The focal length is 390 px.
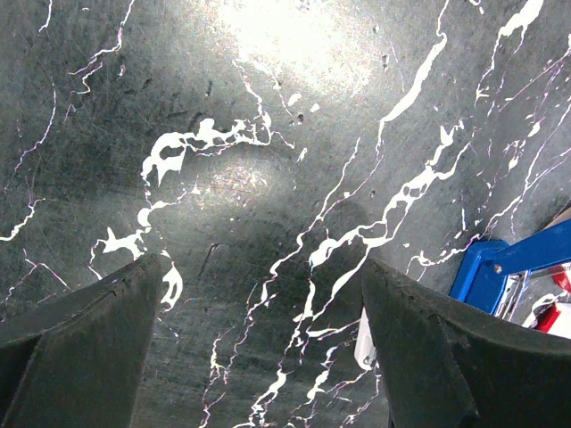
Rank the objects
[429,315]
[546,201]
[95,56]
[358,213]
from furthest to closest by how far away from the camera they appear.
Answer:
[546,201]
[358,213]
[95,56]
[429,315]

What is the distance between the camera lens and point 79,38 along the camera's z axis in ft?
0.48

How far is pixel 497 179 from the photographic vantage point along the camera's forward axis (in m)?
0.24

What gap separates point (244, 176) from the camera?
0.634ft

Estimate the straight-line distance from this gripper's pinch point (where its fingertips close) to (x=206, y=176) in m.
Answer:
0.06

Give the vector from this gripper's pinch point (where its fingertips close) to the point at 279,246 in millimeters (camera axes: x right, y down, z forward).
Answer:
(6, -1, 70)

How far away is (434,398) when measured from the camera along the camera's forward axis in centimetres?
8.7

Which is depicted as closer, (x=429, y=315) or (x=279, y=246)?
(x=429, y=315)

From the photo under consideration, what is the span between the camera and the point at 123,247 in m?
0.19

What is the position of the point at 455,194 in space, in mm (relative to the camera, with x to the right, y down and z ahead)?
(104, -12, 241)

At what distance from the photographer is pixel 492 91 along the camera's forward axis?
215 mm

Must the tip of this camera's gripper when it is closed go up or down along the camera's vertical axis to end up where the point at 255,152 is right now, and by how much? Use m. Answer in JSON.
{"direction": "up", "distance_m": 0.049}

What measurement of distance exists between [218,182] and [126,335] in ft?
0.32

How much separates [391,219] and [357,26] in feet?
0.36

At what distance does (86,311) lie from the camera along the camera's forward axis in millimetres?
87

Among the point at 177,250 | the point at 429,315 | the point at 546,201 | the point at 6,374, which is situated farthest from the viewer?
the point at 546,201

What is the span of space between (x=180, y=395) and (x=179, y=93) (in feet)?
0.63

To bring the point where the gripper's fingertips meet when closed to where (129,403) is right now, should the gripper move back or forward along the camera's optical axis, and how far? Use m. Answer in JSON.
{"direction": "back", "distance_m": 0.035}

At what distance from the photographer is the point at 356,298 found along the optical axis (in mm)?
255

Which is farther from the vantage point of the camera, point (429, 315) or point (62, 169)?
point (62, 169)

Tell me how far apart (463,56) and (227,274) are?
169 millimetres

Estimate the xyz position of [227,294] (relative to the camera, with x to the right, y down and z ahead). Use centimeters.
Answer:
(-3.4, 4.7, 22.3)

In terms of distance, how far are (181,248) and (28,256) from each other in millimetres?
72

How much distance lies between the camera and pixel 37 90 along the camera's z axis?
0.489ft

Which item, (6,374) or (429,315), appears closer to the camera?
(6,374)

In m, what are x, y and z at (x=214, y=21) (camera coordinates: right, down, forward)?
(-0.029, -0.079, 0.158)

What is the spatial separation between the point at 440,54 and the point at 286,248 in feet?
0.42
